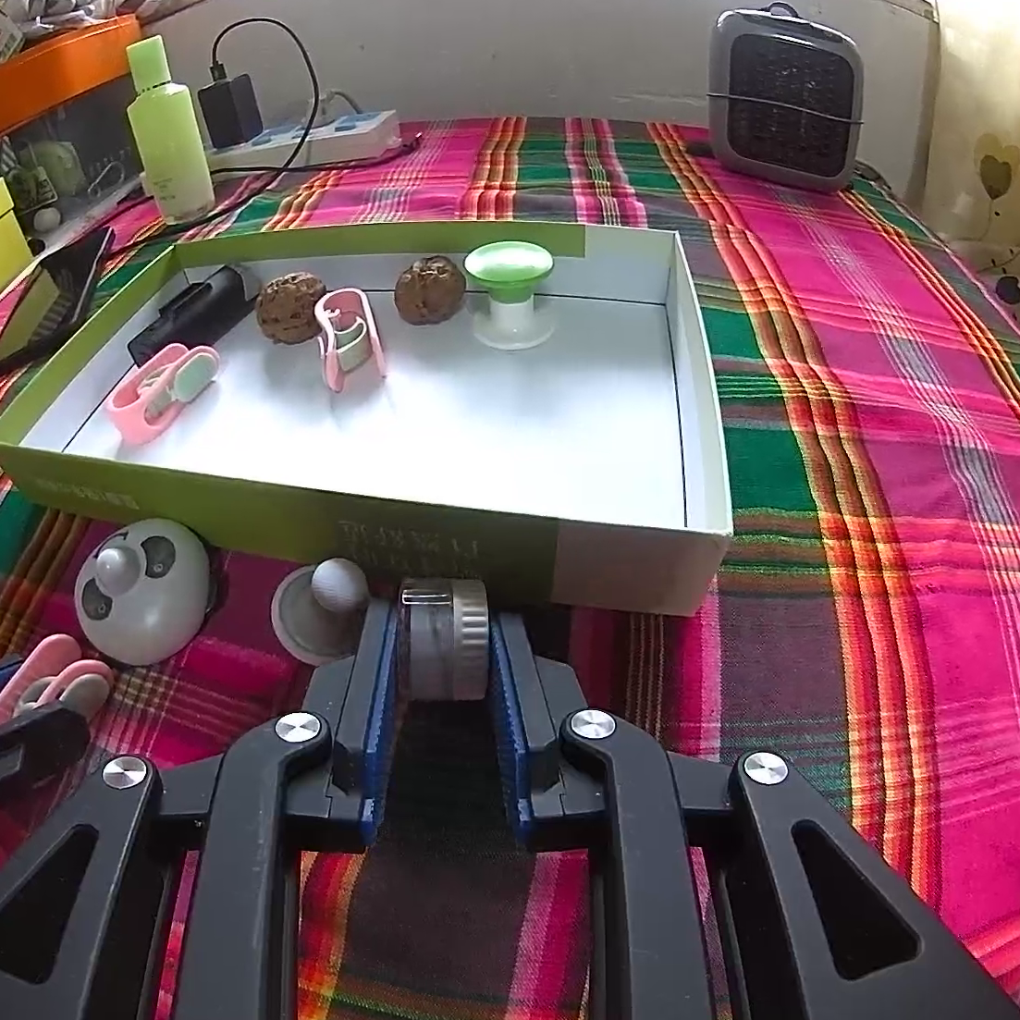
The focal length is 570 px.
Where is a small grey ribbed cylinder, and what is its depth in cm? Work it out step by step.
Position in the image: (446, 650)
Endpoints: (444, 579), (444, 701)
Size in pixels = 701 - 579 = 122 px
Actual size ≈ 2.6 cm
Distance from the camera = focal length * actual size / size in pixels = 570 * 2.6 / 122 = 12.1 cm
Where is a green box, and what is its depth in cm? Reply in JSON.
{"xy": [441, 534], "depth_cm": 12.7}
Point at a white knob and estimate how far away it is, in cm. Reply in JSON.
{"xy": [323, 608], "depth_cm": 12.9}
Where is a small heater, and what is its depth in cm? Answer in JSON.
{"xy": [785, 100], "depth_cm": 27.6}
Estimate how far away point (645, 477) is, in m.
0.162
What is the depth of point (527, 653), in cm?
10.0
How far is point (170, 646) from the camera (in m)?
0.140
